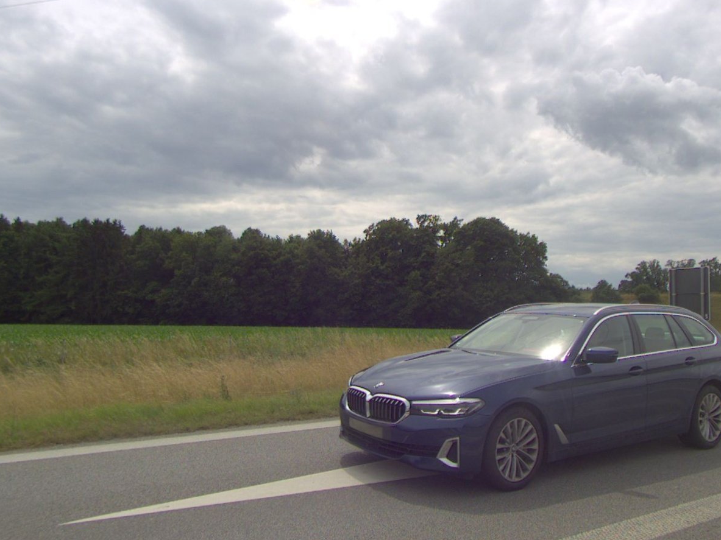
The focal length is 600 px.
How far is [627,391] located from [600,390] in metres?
0.36

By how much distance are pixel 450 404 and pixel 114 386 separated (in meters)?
6.42

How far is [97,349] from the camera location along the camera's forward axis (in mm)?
19504

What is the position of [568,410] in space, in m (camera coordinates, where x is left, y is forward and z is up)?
(-1.84, 5.31, -1.19)

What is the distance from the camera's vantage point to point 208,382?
10338mm

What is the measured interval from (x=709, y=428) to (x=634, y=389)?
2154mm

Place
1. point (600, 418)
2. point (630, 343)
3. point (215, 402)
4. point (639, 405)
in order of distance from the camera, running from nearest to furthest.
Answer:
point (600, 418)
point (639, 405)
point (630, 343)
point (215, 402)

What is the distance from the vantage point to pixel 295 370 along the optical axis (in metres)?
13.4

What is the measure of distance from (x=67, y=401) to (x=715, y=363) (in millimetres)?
9212

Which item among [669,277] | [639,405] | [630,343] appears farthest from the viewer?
[669,277]

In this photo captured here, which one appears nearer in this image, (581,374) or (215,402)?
(581,374)

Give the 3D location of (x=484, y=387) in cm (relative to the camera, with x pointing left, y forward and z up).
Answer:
(-117, 566, -107)

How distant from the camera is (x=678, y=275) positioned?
19.2 meters

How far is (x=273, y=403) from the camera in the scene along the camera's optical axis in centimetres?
804

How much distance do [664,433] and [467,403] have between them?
2.55m

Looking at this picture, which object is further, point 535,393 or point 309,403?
point 309,403

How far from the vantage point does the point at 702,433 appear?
6715 mm

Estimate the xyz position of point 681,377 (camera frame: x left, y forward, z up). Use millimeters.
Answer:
(-3319, 6290, -1076)

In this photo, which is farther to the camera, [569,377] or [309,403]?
[309,403]

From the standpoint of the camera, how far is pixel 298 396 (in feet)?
28.7

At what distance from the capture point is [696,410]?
21.3ft

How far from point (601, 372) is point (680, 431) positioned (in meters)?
2.09

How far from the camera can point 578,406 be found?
5.28 m
